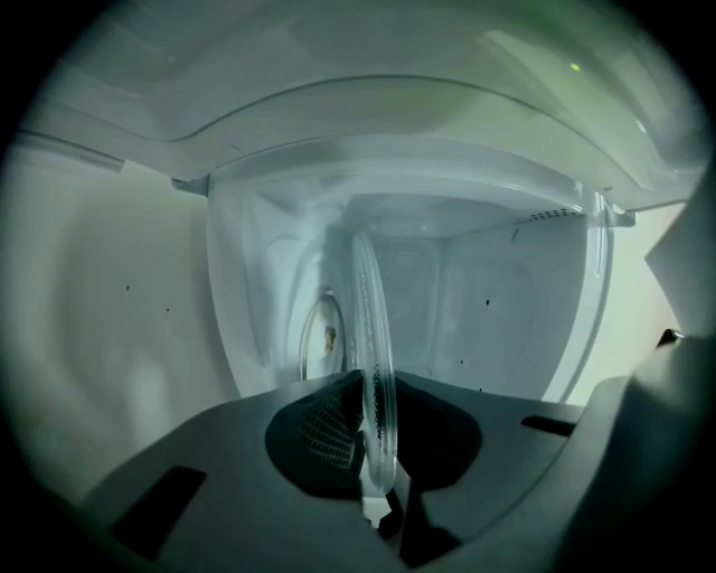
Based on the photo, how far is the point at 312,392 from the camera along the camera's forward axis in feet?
0.226

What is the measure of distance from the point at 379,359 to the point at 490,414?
61 millimetres

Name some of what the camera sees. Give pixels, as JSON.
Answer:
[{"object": "white cavity walls", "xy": [492, 313]}, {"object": "clear glass turntable plate", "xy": [371, 337]}]

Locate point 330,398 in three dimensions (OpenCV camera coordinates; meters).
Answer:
(-0.014, 0.052, 0.068)

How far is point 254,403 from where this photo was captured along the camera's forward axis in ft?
0.180

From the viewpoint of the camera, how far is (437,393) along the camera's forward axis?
6.3cm

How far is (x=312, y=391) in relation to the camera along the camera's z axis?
0.070m

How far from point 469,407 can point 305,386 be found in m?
0.073

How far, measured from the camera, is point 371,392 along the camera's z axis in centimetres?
9.1

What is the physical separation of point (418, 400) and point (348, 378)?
1.59 inches

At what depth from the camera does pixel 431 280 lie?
0.868ft

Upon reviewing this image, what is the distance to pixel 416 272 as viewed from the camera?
10.43 inches

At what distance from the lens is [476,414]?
4.5 cm

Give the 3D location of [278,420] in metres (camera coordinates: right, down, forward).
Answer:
(-0.030, 0.049, 0.048)
